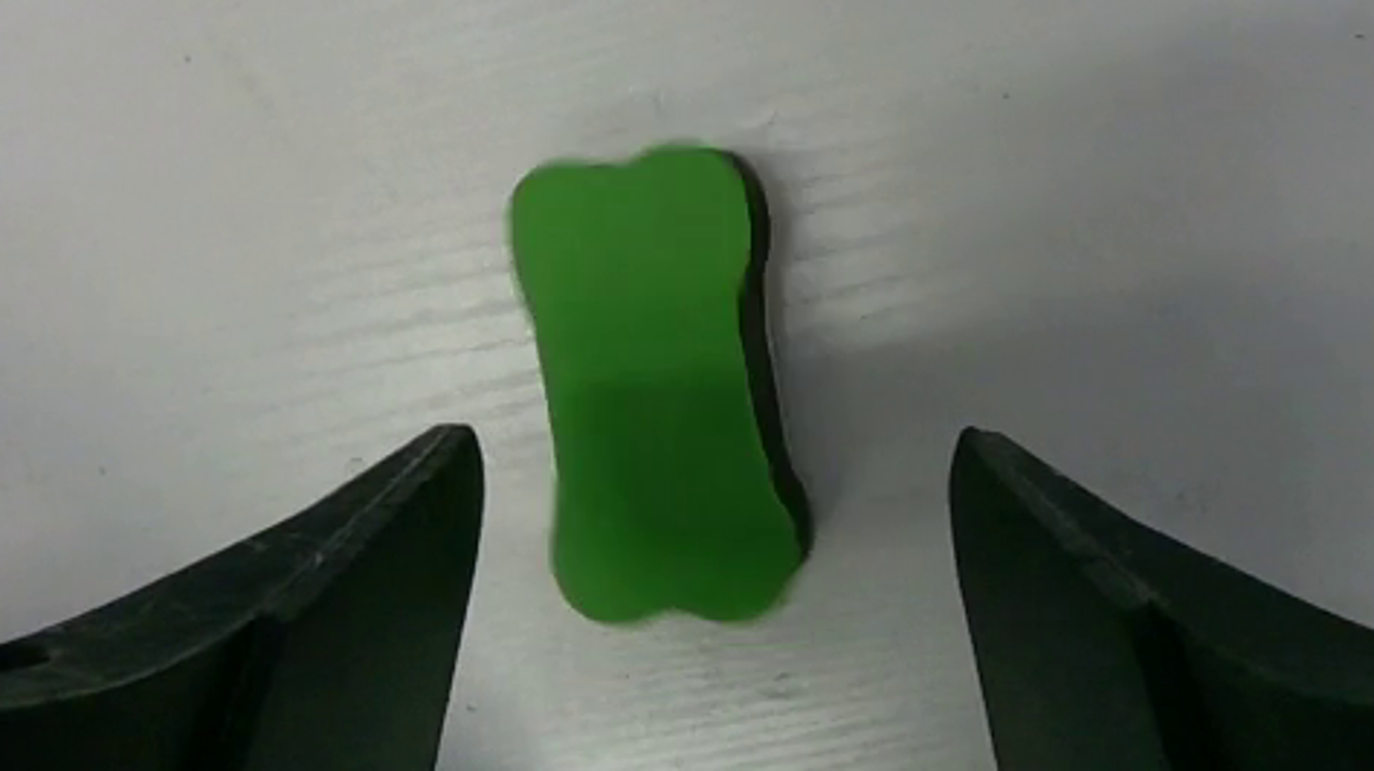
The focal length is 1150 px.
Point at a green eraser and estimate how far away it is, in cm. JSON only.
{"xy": [656, 384], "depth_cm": 17.6}
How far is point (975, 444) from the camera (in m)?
0.137
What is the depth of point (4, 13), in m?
0.218
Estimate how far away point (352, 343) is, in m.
0.207
